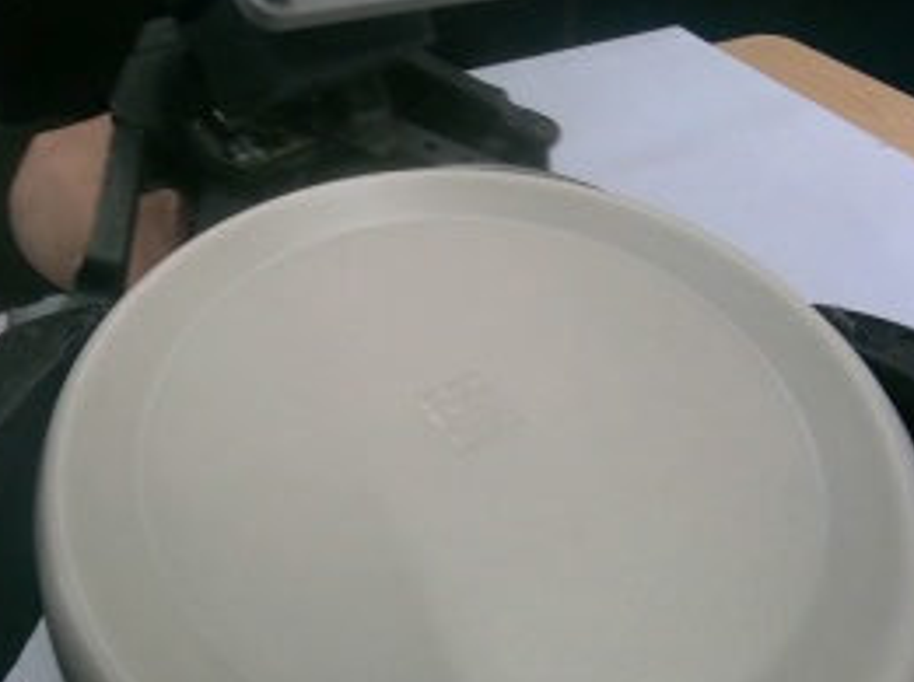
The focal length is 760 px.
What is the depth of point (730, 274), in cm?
8.2
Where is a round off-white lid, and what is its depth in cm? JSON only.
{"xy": [481, 466], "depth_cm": 6.7}
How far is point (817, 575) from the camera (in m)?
0.060
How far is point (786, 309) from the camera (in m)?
0.078
